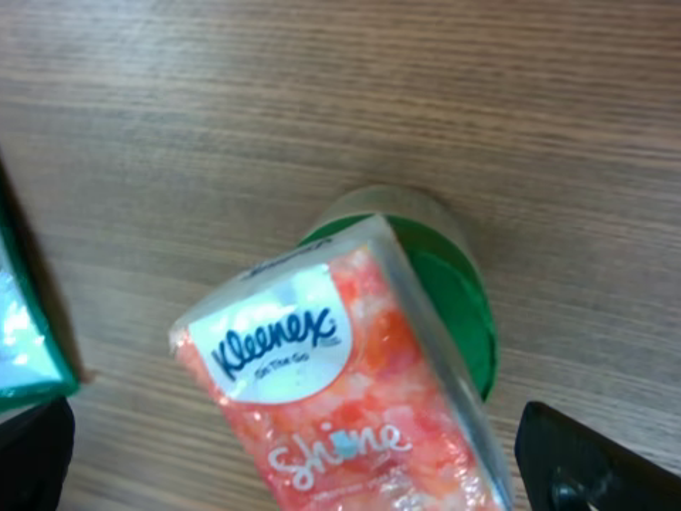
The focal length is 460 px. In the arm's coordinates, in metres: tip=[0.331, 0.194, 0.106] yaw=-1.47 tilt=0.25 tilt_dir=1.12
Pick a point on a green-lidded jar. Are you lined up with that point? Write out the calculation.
Green-lidded jar: at (430, 234)
Spot straight below the gripper: (299, 406)
Gap right in the image ≈ 0.026 m
Gap up in the image ≈ 0.031 m
Image right, in the arm's axes = (cos(yaw), sin(yaw)) = (cos(-1.47), sin(-1.47)) = (0.101, -0.995)
Image up, in the arm's axes = (-sin(yaw), cos(yaw)) = (0.995, 0.101)
Move = gap right × image right + gap up × image up = 0.026 × (0.101, -0.995) + 0.031 × (0.995, 0.101) = (0.033, -0.023) m
New position = tip + move = (0.331, 0.194) + (0.033, -0.023) = (0.364, 0.171) m
Length of the move = √(0.033² + (-0.023)²) = 0.040 m
Lined up (within 0.02 m)? 0.040 ≥ 0.02, so no
